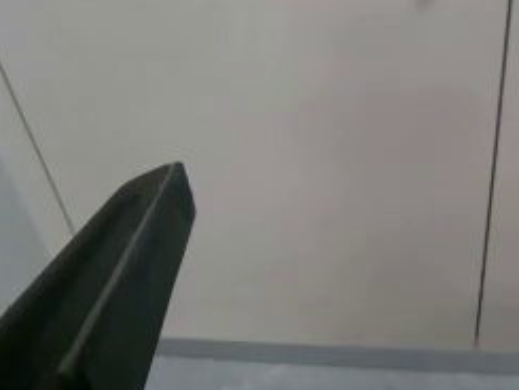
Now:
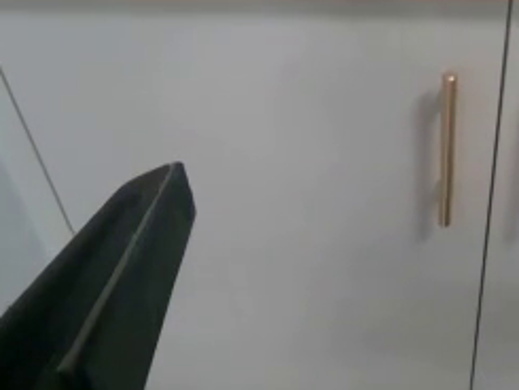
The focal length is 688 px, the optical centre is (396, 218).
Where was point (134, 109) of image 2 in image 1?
out of view
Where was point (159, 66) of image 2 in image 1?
out of view
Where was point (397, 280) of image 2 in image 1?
[394, 73]
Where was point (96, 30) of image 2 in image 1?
out of view
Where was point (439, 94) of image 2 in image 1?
out of view
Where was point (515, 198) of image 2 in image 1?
out of view
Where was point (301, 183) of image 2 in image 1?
out of view
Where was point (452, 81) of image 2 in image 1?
out of view
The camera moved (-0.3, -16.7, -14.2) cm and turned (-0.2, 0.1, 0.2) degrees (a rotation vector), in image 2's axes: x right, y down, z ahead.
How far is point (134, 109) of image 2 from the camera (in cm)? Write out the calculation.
Match in image 1: out of view, so can't triangulate
Estimated depth: about 52.8 cm
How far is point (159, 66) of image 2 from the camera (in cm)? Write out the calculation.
Match in image 1: out of view, so can't triangulate
Estimated depth: about 50.0 cm
